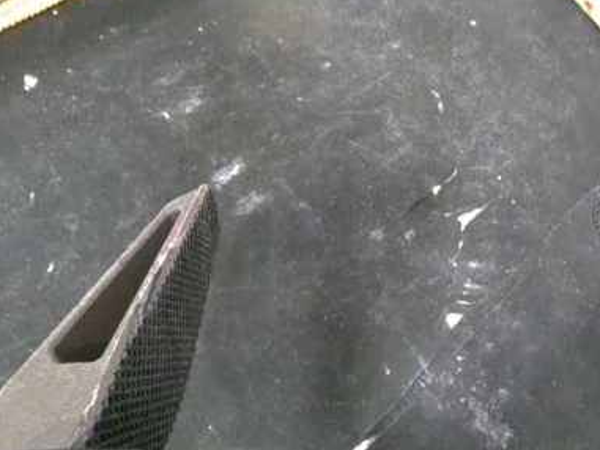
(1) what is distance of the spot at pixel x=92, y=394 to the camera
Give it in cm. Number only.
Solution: 7.6
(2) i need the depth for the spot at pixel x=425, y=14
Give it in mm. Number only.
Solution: 253
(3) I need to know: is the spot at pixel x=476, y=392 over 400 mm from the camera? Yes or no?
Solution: No.
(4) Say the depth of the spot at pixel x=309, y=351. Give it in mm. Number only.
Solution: 199
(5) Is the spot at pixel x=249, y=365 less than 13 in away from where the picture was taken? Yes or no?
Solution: Yes.
